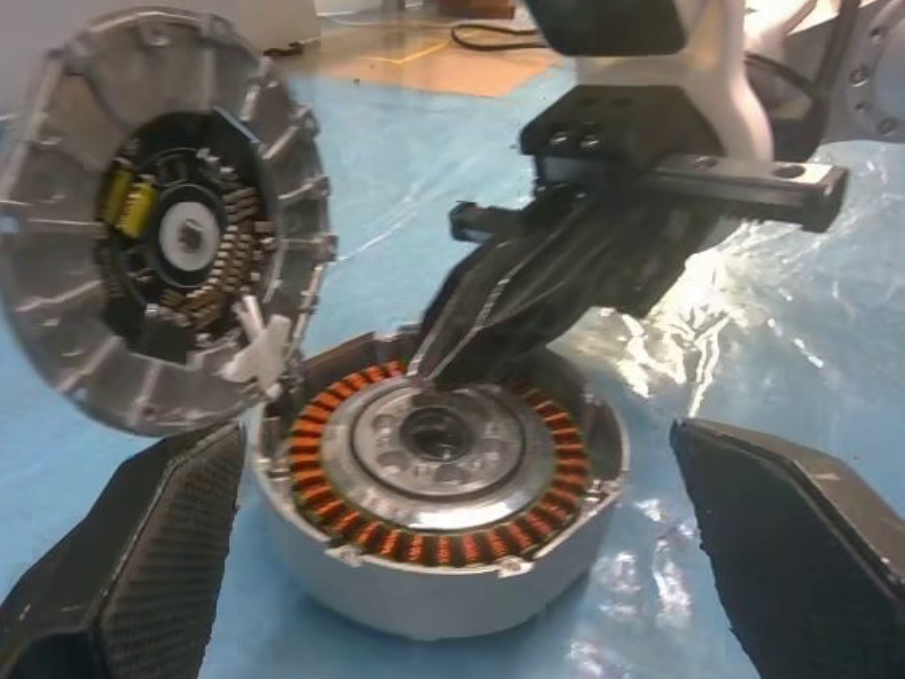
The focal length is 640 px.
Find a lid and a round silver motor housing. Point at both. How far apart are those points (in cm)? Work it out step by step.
Lid: at (161, 249), depth ≈ 14.0 cm
Round silver motor housing: at (403, 599), depth ≈ 13.1 cm
Difference across the image ≈ 9.2 cm
Depth difference = 14.0 - 13.1 = 0.9 cm
Total distance = sqrt(difference across the image^2 + depth difference^2) = sqrt(9.2^2 + 0.9^2) = 9.2 cm
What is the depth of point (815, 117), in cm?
18.4
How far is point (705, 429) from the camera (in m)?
0.093
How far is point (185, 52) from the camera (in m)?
0.128
